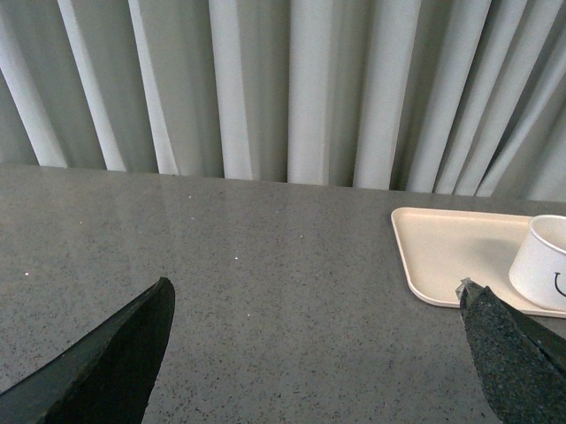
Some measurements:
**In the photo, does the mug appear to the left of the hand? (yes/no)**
no

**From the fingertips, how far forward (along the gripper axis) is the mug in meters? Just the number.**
0.235

